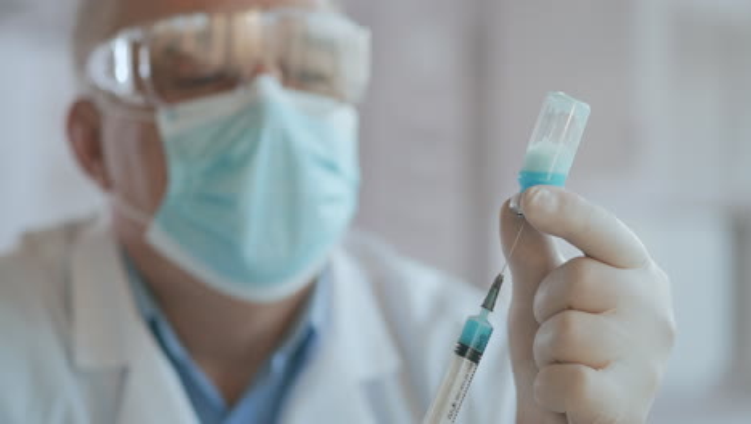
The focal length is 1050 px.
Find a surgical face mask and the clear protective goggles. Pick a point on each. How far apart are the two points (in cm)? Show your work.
Surgical face mask: pixel (257, 187), depth ≈ 60.5 cm
Clear protective goggles: pixel (235, 57), depth ≈ 62.0 cm
Gap in the image plane ≈ 7.8 cm
Depth gap = 62.0 − 60.5 = 1.5 cm
Straight-line distance = √(gap in the image plane² + depth gap²) = √(7.8² + 1.5²) = 7.9 cm
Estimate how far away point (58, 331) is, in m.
0.618
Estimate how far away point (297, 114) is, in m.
0.628
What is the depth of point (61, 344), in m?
0.611
